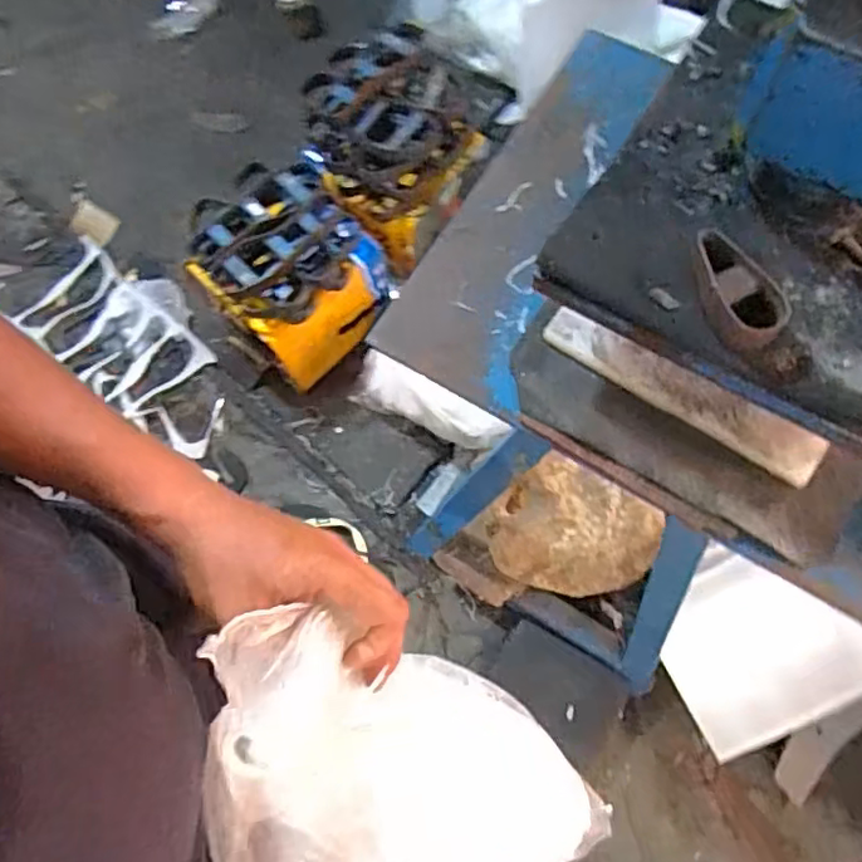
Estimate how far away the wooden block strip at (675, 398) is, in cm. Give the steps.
Edges: (547, 322), (817, 470)
Physical size ~ 24.2 cm
Apparent size = sqrt((817 - 547)**2 + (470 - 322)**2) = 308 px
Focal length ~ 730 px
Distance from the camera = focal length * physical size / apparent size = 730 * 24.2 / 308 = 57.4 cm
